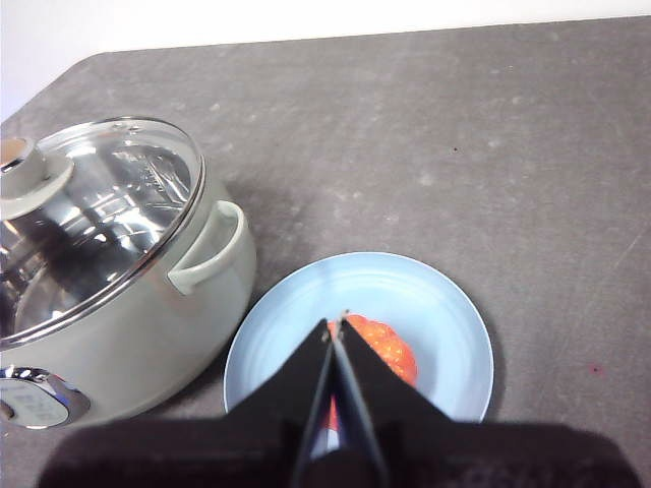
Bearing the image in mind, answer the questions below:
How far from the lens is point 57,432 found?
1.256ft

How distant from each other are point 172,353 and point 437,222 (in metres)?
0.263

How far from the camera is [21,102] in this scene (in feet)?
2.794

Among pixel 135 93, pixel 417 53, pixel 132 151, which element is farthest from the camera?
pixel 135 93

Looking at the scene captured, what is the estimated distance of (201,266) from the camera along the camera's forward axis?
299 mm

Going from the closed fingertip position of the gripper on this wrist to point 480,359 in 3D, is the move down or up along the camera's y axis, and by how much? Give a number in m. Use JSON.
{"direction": "down", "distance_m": 0.058}

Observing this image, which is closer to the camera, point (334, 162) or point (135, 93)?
point (334, 162)

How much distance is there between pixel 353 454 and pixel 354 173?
45.2cm

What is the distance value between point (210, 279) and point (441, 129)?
336 mm

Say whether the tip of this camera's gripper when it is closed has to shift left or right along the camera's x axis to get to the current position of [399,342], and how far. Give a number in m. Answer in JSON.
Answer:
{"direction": "right", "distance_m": 0.044}

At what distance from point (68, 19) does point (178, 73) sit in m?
0.312

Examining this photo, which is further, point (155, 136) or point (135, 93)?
point (135, 93)

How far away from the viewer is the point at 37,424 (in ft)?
1.047

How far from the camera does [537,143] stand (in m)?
0.481

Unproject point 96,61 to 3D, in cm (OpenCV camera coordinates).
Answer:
(-47.1, -36.0, 91.4)

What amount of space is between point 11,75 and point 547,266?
1216 millimetres

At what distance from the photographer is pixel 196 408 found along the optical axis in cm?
37.0

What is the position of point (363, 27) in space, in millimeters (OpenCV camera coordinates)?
(48, -342, 732)

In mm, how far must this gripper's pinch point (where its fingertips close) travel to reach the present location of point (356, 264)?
273

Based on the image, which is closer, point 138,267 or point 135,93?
point 138,267

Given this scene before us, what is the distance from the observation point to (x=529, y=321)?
355 millimetres

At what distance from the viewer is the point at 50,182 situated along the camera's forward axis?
1.051 feet

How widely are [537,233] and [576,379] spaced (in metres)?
0.136

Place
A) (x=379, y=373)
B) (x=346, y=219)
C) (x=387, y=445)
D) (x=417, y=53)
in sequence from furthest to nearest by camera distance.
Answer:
(x=417, y=53)
(x=346, y=219)
(x=379, y=373)
(x=387, y=445)

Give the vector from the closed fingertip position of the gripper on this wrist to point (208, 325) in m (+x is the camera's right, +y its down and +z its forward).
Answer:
(-0.094, 0.037, 0.210)

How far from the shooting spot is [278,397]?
86mm

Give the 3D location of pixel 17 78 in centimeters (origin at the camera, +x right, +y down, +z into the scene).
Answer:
(-72.8, -37.8, 105.7)
